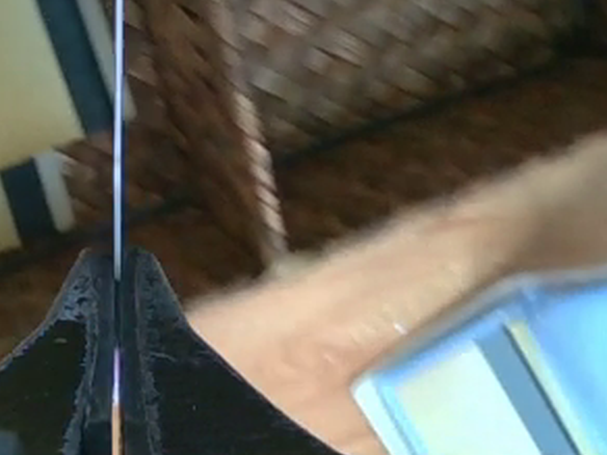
The camera sees the credit card at (5, 19) at a depth of 25.9 centimetres.
The camera is separated from the tan-gold card at (462, 404) by 36.0 centimetres.
In this image, the depth of the spot at pixel (67, 15) is roughly 26.7 centimetres.
